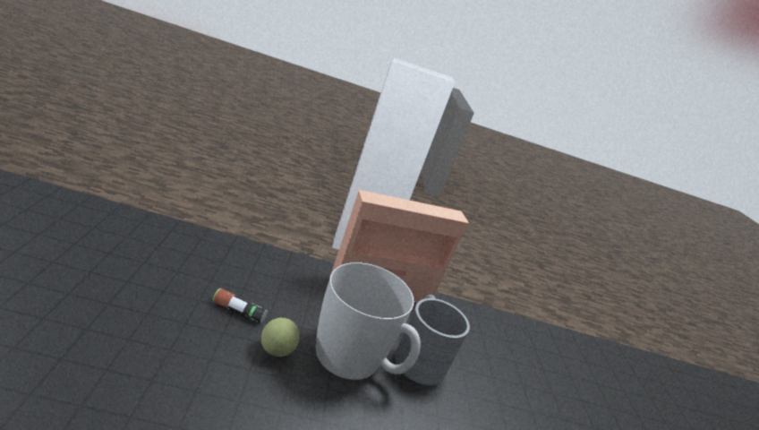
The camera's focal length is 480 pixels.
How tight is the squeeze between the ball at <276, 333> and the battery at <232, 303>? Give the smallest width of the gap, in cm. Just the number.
2.3
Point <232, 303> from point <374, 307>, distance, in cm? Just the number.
17.4
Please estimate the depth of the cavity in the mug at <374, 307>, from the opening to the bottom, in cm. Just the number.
9.8
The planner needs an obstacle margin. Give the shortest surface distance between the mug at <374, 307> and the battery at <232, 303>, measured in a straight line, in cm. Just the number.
6.7
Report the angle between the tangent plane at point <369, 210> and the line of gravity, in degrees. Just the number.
0
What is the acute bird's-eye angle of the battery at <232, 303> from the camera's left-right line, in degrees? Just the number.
16
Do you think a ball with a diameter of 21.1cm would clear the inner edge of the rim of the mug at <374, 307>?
No.
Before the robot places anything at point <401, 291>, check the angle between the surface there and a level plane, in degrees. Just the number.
89
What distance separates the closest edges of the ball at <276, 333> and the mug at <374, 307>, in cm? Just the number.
2.2
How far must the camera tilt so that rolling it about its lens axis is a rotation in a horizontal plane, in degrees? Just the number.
65
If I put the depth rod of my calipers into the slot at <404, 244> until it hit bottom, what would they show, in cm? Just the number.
2.0
